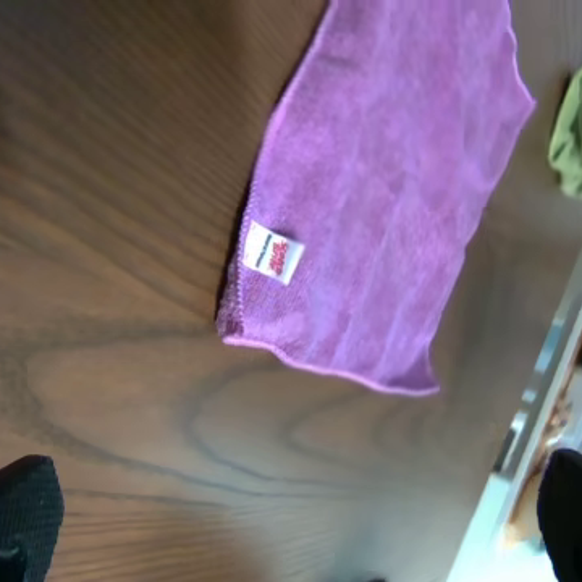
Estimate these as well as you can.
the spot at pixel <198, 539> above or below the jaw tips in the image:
below
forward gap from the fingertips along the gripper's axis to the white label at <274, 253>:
17.0 cm
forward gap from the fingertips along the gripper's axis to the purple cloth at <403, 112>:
26.7 cm
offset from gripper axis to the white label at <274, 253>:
0.7 cm to the left / 2.4 cm down
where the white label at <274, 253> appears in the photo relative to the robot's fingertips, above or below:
above
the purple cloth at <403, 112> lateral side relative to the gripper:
right
